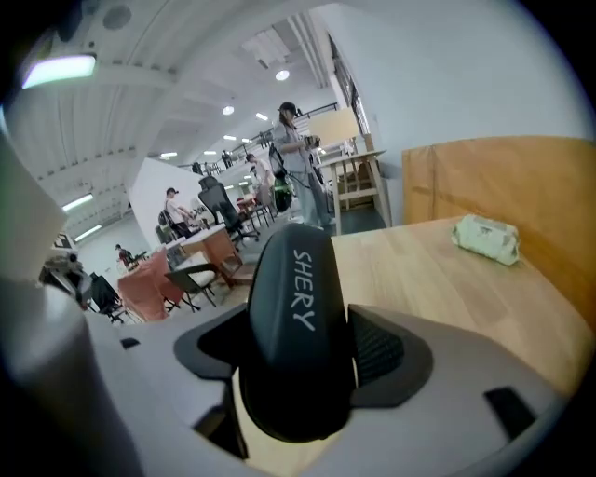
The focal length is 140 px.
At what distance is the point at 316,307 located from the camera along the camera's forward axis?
97mm

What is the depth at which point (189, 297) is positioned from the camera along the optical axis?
1.134 m

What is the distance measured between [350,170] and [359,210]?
621 millimetres

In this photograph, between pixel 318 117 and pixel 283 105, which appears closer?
pixel 283 105

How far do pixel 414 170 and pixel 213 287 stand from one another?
7.689ft

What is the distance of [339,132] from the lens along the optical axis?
7.735 ft

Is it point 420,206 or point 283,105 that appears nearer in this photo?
point 420,206

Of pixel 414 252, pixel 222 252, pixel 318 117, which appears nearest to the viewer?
pixel 414 252

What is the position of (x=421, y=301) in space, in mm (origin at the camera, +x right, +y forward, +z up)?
(206, 176, -110)

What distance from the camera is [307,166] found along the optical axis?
137.6 centimetres

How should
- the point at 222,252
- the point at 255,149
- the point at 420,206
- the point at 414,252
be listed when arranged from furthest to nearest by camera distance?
1. the point at 255,149
2. the point at 222,252
3. the point at 420,206
4. the point at 414,252

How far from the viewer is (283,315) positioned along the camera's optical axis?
0.091 metres

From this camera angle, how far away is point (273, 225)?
2.666 metres

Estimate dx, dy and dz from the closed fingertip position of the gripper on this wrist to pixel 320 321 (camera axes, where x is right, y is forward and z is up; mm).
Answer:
(24, -13, -11)

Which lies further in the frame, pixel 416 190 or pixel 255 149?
pixel 255 149

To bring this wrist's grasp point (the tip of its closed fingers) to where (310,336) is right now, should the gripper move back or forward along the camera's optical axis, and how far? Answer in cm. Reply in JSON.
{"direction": "back", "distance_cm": 2.1}

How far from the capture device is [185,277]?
978 mm

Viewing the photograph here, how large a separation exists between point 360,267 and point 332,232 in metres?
1.349

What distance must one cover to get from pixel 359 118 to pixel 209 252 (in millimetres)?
4083

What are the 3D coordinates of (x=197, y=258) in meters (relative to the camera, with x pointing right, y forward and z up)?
(-1.004, 1.226, -0.234)

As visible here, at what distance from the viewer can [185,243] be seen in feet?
4.748

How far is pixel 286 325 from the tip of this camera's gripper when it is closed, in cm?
2.1

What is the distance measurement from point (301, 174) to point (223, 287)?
162.7cm

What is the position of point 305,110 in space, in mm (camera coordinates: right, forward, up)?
(300, 4256, 4709)

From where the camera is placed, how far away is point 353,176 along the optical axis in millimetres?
1928

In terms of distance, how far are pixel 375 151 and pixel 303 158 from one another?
2.339 feet

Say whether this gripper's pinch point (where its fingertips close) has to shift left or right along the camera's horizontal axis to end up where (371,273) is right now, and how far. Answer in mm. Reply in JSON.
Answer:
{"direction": "right", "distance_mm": 167}
